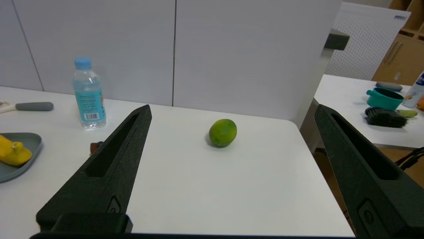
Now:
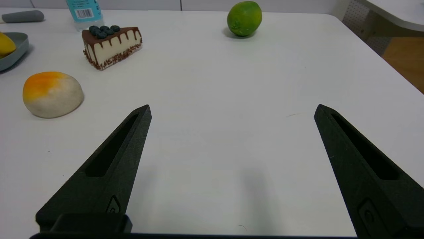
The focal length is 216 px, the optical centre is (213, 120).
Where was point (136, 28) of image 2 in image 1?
hidden
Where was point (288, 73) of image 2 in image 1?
[252, 192]
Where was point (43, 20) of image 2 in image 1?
[52, 109]
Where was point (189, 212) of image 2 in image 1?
out of view
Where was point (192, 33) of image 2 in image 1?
[180, 137]
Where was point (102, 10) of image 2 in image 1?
[104, 99]
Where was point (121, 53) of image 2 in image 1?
hidden
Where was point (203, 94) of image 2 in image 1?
[185, 214]
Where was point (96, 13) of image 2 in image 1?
[101, 115]
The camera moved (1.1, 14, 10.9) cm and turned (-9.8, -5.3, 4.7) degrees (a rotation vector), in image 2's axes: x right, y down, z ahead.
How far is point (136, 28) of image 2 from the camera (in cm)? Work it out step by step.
Same point in image 1: hidden, so can't triangulate
Depth ≈ 37.7 cm
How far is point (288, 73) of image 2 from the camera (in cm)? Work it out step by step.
Same point in image 1: (252, 192)
Lens distortion: small
Without the rotation = (252, 192) rotated by (9.8, 5.3, -4.7) degrees = (275, 150)
Disparity in y = 150 − 73 = 77 px
Pixels from centre = 150 − 120 = 30 px
Depth = (focal length × move down − pixels from centre × move ahead) ÷ disparity = (216 × 14 − 30 × 10.9) ÷ 77 = (3024 − 327) ÷ 77 = 2697 ÷ 77 = 35.0 cm
